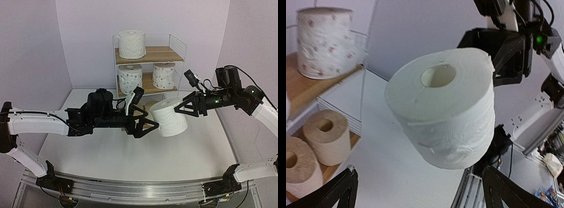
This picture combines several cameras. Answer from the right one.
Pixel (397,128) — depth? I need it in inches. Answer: It's 20.6 inches away.
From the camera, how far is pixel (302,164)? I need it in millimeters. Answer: 203 millimeters from the camera.
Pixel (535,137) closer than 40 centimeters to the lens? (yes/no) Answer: no
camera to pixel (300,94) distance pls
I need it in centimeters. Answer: 17.7 centimeters from the camera.
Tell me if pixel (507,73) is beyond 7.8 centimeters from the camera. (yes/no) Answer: yes
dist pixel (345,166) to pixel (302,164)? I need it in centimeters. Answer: 15.6 centimeters or so.
